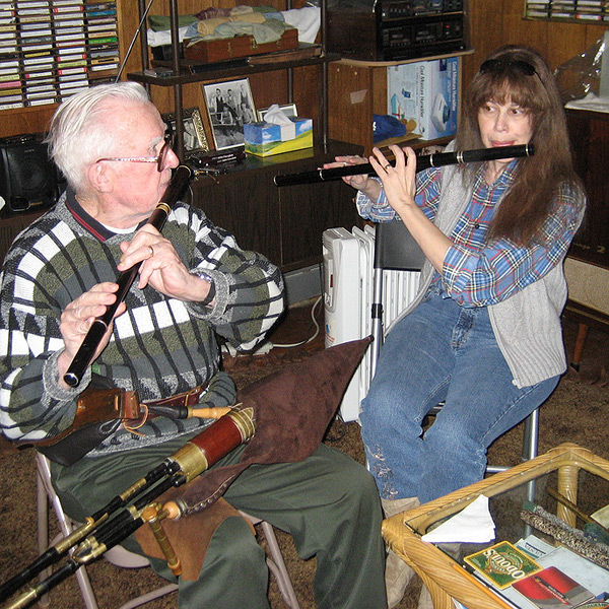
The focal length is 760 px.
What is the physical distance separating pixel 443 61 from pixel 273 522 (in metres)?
2.26

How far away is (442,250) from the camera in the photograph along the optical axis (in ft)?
5.38

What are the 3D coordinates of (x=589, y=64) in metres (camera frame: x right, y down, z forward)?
(1.01, -0.85, 2.70)

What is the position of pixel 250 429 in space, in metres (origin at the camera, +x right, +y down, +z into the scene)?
(-0.09, 0.21, 1.30)

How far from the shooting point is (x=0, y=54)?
2.31m

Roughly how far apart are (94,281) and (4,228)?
1.03 m

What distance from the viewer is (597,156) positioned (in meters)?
2.53

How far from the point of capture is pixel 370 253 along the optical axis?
2193mm

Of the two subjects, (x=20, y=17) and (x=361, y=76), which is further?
(x=361, y=76)

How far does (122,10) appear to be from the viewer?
2.56 m

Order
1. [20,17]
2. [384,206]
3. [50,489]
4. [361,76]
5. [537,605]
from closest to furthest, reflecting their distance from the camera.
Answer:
1. [537,605]
2. [50,489]
3. [384,206]
4. [20,17]
5. [361,76]

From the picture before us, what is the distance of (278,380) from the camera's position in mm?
1399

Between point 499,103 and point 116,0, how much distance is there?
1.46 metres

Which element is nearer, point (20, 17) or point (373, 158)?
point (373, 158)

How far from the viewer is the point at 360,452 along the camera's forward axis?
2234 millimetres

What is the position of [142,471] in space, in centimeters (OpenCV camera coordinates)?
(-29, 29, 135)

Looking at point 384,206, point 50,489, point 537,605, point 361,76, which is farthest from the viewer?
point 361,76

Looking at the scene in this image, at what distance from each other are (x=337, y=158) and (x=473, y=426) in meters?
0.76

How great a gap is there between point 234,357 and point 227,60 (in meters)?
1.05

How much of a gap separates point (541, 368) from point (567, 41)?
6.08 ft

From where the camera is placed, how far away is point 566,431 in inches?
91.8

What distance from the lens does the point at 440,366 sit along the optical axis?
1735mm
